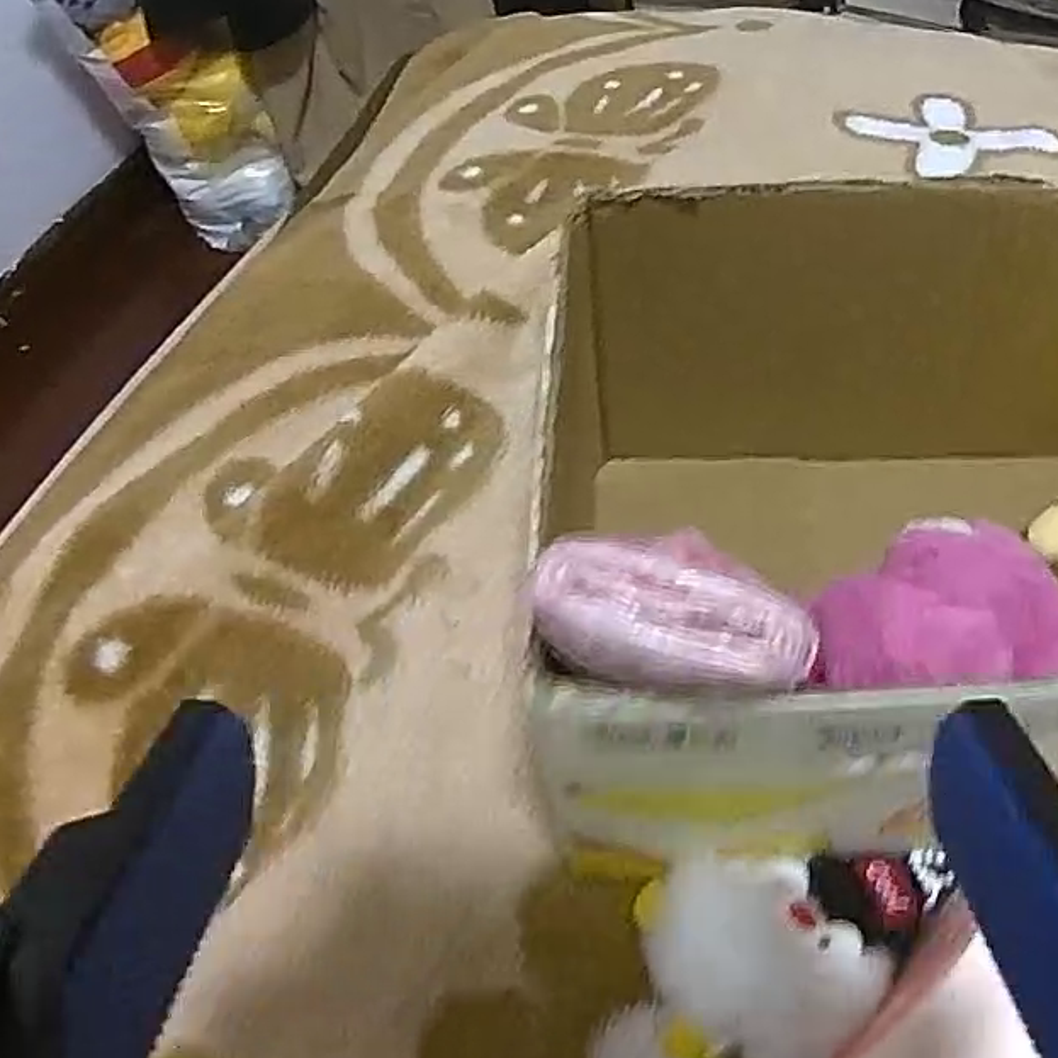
Is the pink pouch more than 6 cm wide?
Answer: No.
Using the pink pouch as the baseline, is the open cardboard box located at x=967, y=332 farther from the camera or closer to it?
Answer: farther
Where is the open cardboard box located at x=967, y=332 relative to the white plush located at x=763, y=968 in the image, left or right?
Answer: right
Answer right or left: where is the pink plush located at x=1001, y=612 relative to the pink pouch in the photo?
Answer: right
Using the pink pouch as the anchor, which vertical direction in the image is the open cardboard box located at x=967, y=332? Answer up or down.
Answer: up
As seen in the frame, should the pink plush located at x=1001, y=612 be carried up or down to reach the open cardboard box located at x=967, y=332?
Answer: up
To place the pink plush located at x=1001, y=612 at the white plush located at x=763, y=968, would a person move it down or up in the picture?
Answer: down
